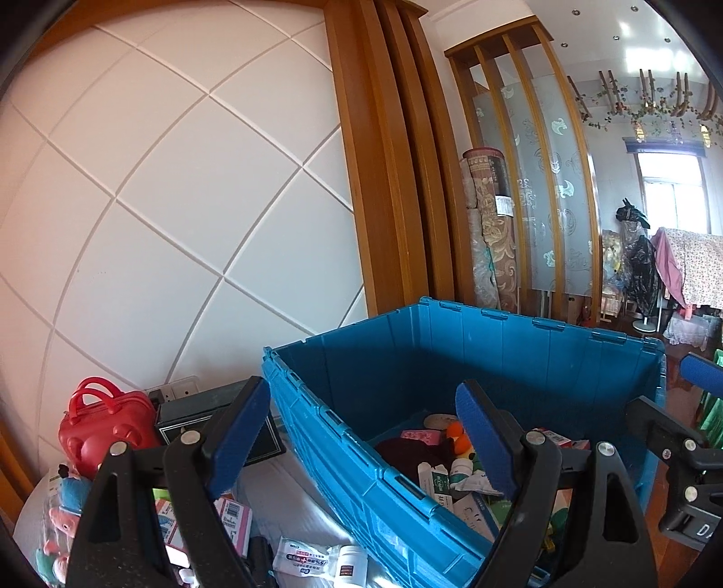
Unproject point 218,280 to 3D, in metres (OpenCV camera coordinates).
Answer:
(-0.396, -0.073, 0.708)

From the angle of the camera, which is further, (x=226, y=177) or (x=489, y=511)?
(x=226, y=177)

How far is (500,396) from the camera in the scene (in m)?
0.492

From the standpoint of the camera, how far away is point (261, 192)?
740 mm

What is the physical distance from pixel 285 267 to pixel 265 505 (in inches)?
25.39

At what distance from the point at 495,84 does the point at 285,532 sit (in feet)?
6.481

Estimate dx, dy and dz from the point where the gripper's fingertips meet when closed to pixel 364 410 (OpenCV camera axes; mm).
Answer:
(12, 204, 473)

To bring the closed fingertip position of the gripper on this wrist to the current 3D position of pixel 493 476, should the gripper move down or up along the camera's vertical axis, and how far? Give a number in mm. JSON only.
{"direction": "down", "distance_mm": 21}

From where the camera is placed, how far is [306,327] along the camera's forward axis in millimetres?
878

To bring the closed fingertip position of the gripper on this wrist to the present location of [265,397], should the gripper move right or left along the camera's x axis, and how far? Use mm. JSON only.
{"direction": "left", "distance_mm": 39}

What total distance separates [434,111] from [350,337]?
37.38 inches

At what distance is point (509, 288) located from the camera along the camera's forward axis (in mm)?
1161

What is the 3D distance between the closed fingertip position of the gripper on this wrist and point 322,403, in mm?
178

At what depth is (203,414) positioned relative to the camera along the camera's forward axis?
497mm

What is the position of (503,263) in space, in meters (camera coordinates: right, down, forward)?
(0.657, -0.192, 1.138)

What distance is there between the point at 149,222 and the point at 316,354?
58.4cm

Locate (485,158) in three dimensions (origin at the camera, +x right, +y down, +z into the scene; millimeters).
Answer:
(573, -669, 1035)

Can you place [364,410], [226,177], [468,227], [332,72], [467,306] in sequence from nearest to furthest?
[467,306] < [364,410] < [226,177] < [332,72] < [468,227]

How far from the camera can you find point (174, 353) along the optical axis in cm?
65.5

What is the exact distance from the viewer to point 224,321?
73.1cm

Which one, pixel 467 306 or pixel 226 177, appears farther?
pixel 226 177

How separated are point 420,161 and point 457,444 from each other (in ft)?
2.888

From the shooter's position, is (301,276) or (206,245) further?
(301,276)

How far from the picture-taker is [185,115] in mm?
555

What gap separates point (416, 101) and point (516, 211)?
2.539ft

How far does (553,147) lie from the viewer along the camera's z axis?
0.961 m

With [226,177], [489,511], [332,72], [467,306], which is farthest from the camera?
[332,72]
